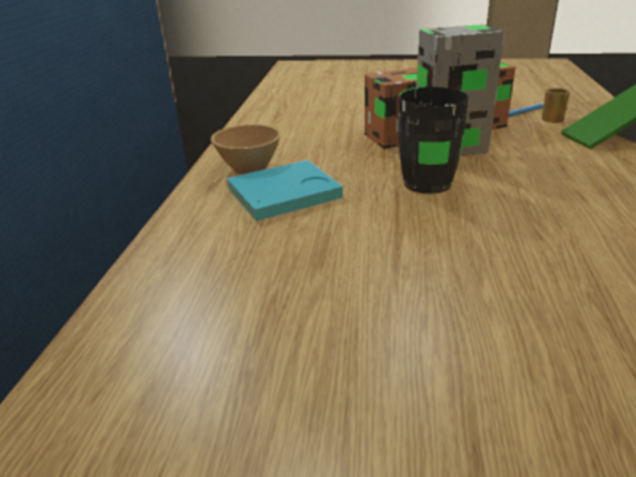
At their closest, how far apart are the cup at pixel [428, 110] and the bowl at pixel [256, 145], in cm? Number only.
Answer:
19
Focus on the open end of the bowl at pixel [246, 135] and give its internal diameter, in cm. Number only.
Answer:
10
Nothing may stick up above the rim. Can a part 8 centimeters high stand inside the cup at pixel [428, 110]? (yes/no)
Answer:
yes
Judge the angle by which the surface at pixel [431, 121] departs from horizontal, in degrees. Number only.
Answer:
89
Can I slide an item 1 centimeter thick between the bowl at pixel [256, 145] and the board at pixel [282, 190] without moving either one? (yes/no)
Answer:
yes
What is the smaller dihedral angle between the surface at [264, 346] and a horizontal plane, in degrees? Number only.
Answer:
0
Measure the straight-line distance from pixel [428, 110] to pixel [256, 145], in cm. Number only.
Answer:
32
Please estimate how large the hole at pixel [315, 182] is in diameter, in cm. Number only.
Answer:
4
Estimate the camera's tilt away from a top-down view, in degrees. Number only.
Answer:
59
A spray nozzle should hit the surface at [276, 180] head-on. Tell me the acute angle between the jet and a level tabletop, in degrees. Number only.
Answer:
90
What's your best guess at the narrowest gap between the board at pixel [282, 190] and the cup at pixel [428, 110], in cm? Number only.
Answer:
9
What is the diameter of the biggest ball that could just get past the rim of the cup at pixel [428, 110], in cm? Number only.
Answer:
9
